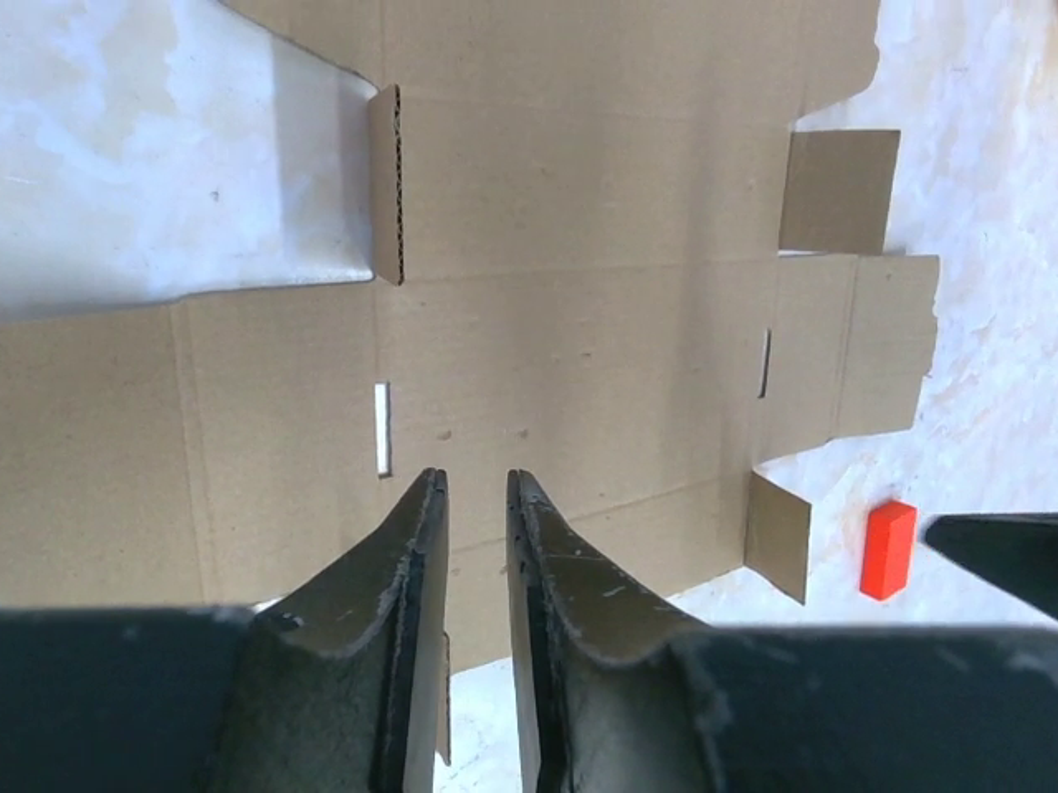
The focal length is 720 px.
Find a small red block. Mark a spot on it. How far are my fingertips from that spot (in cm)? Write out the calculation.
Where the fingertips would meet: at (476, 489), depth ≈ 14.9 cm
Small red block: at (895, 516), depth ≈ 38.0 cm
Forward = object depth - fingertip depth = 38.0 - 14.9 = 23.1 cm
Right of the fingertips ≈ 22.4 cm
Down from the fingertips ≈ 4.5 cm
Distance = √(forward² + right² + down²) = √(23.1² + 22.4² + 4.5²) = 32.5 cm
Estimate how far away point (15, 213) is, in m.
0.157
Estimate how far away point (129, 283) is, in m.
0.172
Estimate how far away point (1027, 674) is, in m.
0.031
